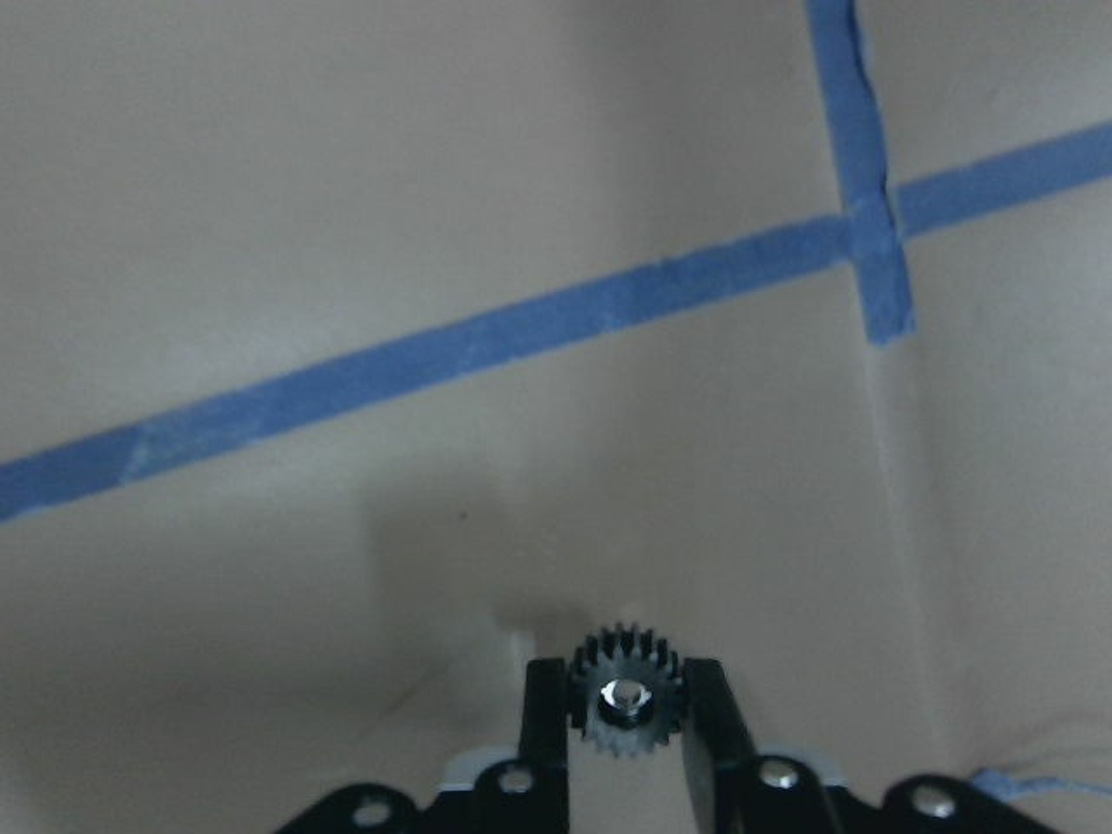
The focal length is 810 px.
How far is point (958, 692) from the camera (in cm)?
17.5
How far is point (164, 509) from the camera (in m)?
0.147
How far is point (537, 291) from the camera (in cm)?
14.6
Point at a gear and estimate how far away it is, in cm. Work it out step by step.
Pixel: (628, 685)
Opposite edges: (572, 689), (681, 689)
Apparent span = 681 − 572 = 109 px
Actual span ≈ 1.9 cm
Depth = focal length × actual span / apparent span = 810 × 1.9 / 109 = 14.1 cm
